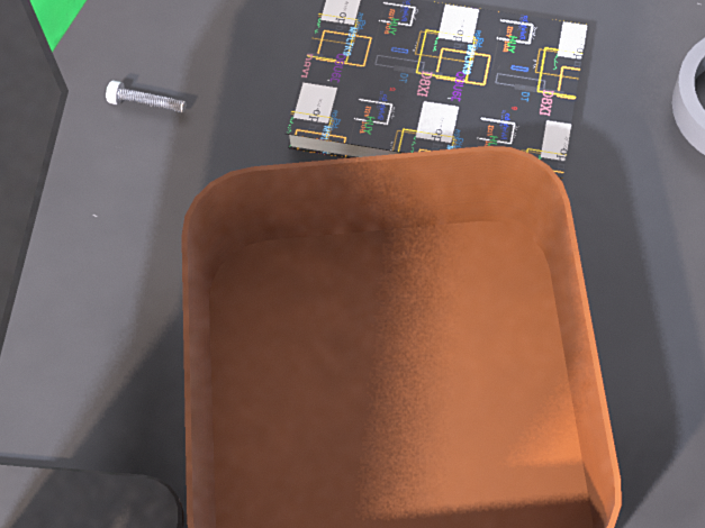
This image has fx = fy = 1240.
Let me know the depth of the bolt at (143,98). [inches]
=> 32.7 in
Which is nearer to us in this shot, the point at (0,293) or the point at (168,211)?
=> The point at (0,293)
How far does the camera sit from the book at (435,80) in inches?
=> 32.2 in
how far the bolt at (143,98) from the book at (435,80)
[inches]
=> 7.6 in
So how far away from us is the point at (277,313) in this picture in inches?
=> 30.0 in
